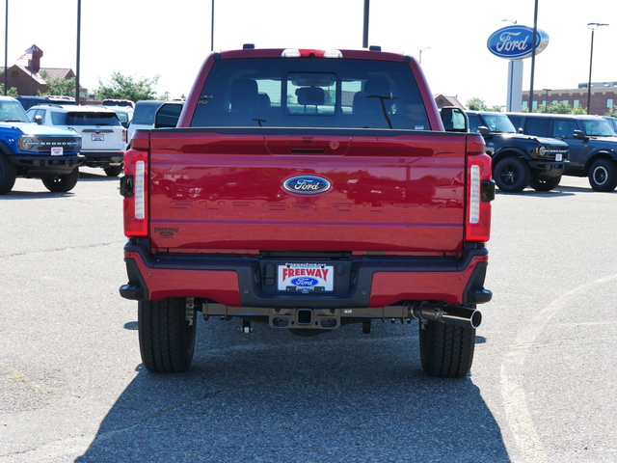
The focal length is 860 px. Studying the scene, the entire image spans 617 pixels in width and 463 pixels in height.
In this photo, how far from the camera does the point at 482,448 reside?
407cm

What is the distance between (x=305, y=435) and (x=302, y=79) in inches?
101

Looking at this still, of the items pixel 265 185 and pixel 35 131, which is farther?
pixel 35 131

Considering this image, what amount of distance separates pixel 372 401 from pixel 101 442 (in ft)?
4.99

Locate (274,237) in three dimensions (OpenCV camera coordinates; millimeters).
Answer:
(-180, 33, 4551)

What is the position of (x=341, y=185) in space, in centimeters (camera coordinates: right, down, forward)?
(17, -24, 451)

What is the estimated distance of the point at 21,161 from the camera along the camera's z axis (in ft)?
56.4

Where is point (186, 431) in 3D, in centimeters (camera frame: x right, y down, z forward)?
(-60, 98, 423)

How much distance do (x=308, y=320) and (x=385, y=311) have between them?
0.42 meters

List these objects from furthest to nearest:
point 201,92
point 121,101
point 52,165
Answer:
1. point 121,101
2. point 52,165
3. point 201,92

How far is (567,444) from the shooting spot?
163 inches

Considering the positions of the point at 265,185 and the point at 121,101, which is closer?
the point at 265,185

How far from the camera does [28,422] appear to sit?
435cm

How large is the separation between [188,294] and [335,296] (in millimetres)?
785

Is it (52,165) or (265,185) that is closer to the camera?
(265,185)

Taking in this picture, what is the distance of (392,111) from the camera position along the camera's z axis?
571 cm

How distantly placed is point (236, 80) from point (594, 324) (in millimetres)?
3477

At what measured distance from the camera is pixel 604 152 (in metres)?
22.9

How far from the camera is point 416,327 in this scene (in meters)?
6.94

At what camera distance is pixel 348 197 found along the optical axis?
14.8ft

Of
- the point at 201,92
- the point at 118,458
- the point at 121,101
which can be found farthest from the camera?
the point at 121,101

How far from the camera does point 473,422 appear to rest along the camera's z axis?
14.6 ft

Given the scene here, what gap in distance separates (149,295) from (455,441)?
1.75m
